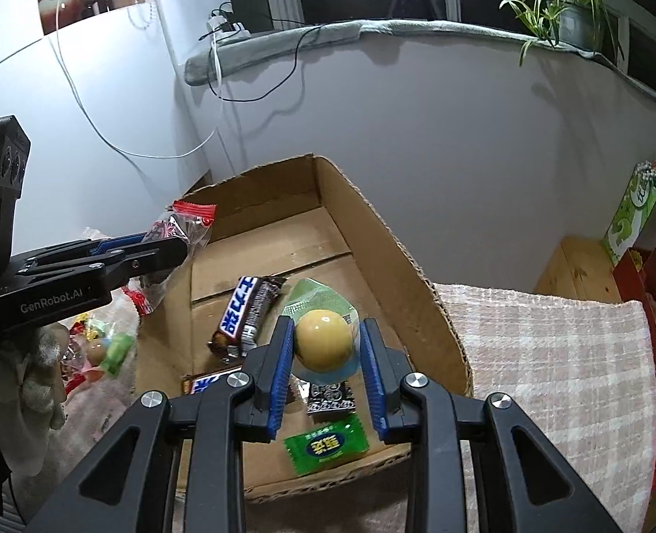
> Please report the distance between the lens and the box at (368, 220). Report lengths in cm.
20.2
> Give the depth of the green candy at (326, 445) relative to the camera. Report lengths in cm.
14.0
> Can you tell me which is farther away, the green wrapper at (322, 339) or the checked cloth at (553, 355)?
checked cloth
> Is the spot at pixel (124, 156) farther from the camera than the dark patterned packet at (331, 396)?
Yes
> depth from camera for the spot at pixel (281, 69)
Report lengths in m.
0.472
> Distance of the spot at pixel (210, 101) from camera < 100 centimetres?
Yes
